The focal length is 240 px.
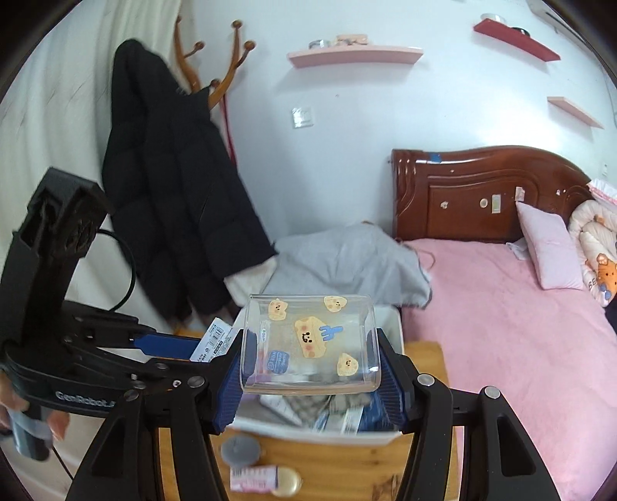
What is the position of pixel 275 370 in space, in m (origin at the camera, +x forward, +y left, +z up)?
(0.087, 0.013, -0.038)

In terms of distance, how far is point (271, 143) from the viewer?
922 mm

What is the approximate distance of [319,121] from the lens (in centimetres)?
84.0

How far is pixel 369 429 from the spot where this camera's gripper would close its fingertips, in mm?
269

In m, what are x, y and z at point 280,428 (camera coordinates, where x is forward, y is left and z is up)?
(0.266, 0.039, -0.207)

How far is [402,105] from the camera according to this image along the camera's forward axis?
0.731 metres

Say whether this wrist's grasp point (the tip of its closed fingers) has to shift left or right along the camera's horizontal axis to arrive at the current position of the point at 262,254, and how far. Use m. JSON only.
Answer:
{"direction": "left", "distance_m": 0.137}

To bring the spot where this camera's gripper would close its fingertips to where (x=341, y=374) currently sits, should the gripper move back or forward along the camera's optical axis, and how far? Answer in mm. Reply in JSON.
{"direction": "back", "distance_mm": 44}

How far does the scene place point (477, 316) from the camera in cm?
56.3

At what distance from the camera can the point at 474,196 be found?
769mm

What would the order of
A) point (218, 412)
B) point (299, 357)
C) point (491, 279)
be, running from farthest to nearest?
point (491, 279) → point (299, 357) → point (218, 412)

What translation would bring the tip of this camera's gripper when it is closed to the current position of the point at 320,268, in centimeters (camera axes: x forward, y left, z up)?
(66.9, -3.3, 4.8)

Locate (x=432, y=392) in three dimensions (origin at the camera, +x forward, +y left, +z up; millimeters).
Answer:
(64, -40, -40)

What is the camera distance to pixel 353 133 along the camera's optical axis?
0.844m

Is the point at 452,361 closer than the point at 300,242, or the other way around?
the point at 452,361

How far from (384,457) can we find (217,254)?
2.008 feet

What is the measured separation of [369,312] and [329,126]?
37.97 inches

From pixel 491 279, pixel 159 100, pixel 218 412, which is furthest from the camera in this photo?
pixel 491 279

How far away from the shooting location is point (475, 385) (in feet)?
1.335

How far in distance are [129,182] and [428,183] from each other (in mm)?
1002

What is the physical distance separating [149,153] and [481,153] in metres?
1.169

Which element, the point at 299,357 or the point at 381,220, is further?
the point at 381,220

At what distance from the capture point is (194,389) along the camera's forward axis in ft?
0.216

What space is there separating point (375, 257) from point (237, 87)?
0.933 m

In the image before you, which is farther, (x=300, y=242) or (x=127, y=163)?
(x=300, y=242)

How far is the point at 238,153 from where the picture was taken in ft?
3.162
